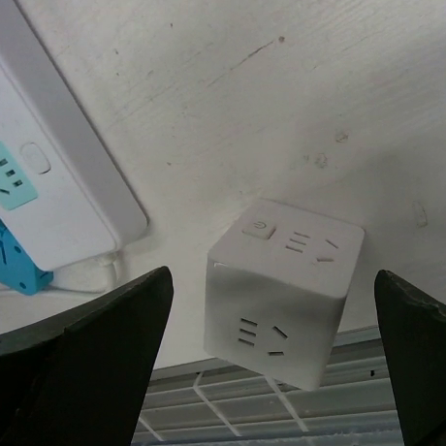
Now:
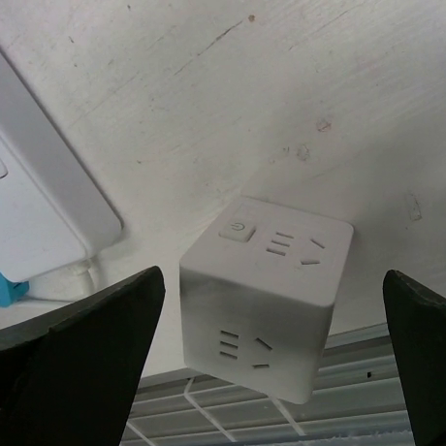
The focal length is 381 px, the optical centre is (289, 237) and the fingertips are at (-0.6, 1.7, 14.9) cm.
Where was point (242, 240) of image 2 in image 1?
[264, 238]
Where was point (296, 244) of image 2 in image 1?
[312, 243]
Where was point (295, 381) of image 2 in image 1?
[307, 368]
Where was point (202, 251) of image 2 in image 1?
[227, 246]
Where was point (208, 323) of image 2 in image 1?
[230, 311]
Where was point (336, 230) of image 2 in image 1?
[349, 232]
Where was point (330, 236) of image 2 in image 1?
[343, 237]
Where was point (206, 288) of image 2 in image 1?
[229, 279]
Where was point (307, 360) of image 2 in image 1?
[319, 348]
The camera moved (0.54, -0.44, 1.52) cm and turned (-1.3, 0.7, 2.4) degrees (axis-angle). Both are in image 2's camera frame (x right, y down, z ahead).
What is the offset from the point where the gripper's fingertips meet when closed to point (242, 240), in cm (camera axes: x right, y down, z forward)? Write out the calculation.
In image 1: (264, 238)
Lens distortion: small
Without the rotation = (264, 238) rotated by (1.3, -0.7, -2.4) degrees = (259, 230)
Disparity in x = 259 - 242 = 17 px
Pixels from centre = 259 - 289 = -30 px
Depth = (focal length * move right - pixels from centre * move ahead) / disparity = (381 * 0.54 - (-30) * 1.52) / 17 = (205.74 - (-45.6)) / 17 = 251.34 / 17 = 14.8 cm
Right of the camera = (x - centre x) * depth / focal length = (242 - 289) * 14.8 / 381 = -1.8 cm
Down from the camera = (y - centre y) * depth / focal length = (240 - 237) * 14.8 / 381 = 0.1 cm
From the fingertips = (right, down, depth) - fingertips = (-1.8, 0.1, 14.8) - (-0.6, 1.7, 14.9) = (-1.2, -1.6, -0.1) cm
Between the fingers? maybe
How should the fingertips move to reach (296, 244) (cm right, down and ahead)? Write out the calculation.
In image 1: (312, 243)
Lens distortion: small
Without the rotation = (312, 243) rotated by (1.3, -0.7, -2.4) degrees = (307, 233)
Disparity in x = 307 - 296 = 11 px
Pixels from centre = 307 - 289 = 18 px
Depth = (focal length * move right - pixels from centre * move ahead) / disparity = (381 * 0.54 - 18 * 1.52) / 11 = (205.74 - 27.36) / 11 = 178.38 / 11 = 16.2 cm
Right of the camera = (x - centre x) * depth / focal length = (296 - 289) * 16.2 / 381 = 0.3 cm
Down from the camera = (y - centre y) * depth / focal length = (244 - 237) * 16.2 / 381 = 0.3 cm
From the fingertips = (right, down, depth) - fingertips = (0.3, 0.3, 16.2) - (-0.6, 1.7, 14.9) = (0.9, -1.4, 1.3) cm
Between the fingers? no
